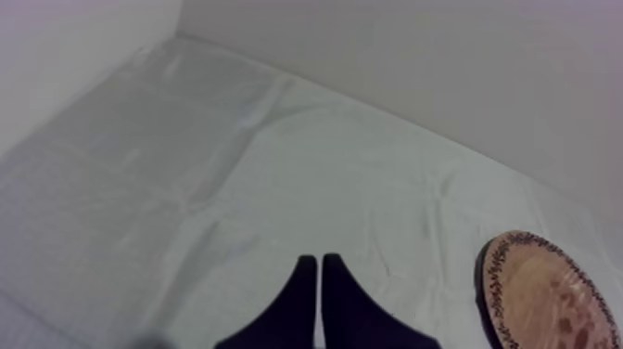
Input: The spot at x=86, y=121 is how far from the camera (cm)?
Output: 39.3
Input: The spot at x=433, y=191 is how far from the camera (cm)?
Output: 51.1
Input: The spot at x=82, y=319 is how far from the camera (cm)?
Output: 22.3
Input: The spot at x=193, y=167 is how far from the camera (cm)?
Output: 39.6
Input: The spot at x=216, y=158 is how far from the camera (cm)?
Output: 42.0
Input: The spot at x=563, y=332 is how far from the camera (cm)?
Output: 34.9
